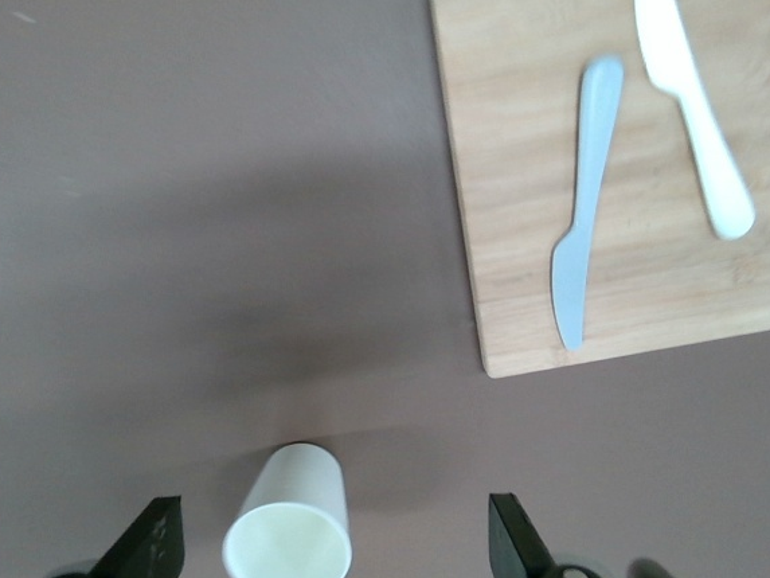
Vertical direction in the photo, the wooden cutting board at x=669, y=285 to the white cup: down.
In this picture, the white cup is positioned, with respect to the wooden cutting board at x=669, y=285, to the left.
